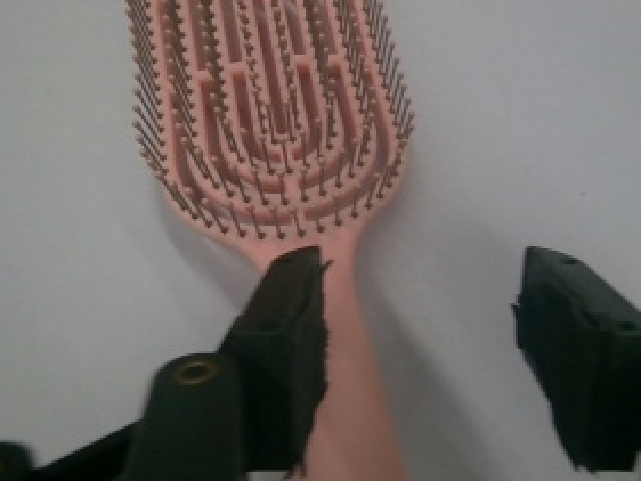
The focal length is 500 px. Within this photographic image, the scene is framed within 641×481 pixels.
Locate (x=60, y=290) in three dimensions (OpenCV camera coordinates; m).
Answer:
(-0.069, 0.014, 0.142)

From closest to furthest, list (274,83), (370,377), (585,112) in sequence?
(370,377) < (274,83) < (585,112)

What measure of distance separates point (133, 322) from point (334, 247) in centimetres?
6.0

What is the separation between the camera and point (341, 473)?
9.3 centimetres

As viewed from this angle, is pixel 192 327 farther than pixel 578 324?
Yes

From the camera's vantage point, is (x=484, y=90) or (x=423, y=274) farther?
(x=484, y=90)

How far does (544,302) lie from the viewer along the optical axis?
8.5 cm

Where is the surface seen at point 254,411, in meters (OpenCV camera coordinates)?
(-0.009, 0.024, 0.071)

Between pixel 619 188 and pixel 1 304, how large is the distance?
0.183m

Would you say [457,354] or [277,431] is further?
[457,354]

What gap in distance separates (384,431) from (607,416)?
4.4 centimetres

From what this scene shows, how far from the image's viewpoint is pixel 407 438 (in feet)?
0.416

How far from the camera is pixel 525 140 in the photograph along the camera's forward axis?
15.5 centimetres

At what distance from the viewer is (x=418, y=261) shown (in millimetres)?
142

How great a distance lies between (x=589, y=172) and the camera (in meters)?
0.151

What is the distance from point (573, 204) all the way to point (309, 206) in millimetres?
83

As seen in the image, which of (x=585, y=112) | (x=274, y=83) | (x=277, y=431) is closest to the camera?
(x=277, y=431)

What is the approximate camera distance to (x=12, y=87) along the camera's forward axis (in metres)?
0.163

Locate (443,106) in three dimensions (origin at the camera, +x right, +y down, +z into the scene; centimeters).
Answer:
(4.0, -4.4, 15.9)

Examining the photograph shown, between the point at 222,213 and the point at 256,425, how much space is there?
7.5cm

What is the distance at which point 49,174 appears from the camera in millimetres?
154

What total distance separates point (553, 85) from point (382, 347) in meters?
0.107

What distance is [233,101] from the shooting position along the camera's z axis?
132 millimetres
